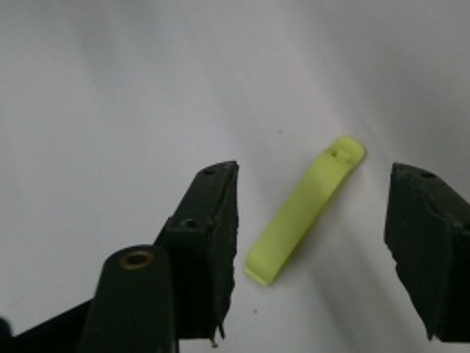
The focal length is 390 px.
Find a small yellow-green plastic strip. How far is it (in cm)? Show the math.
Location: (291, 223)
Endpoints: (252, 278), (353, 139)
Size in pixels = sqrt((353 - 252)^2 + (278 - 139)^2) = 172 px
Actual size: about 6.9 cm
Distance from the camera = focal length * actual size / size in pixels = 390 * 6.9 / 172 = 15.6 cm
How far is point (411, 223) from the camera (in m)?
0.09
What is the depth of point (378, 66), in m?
0.18
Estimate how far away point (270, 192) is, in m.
0.17
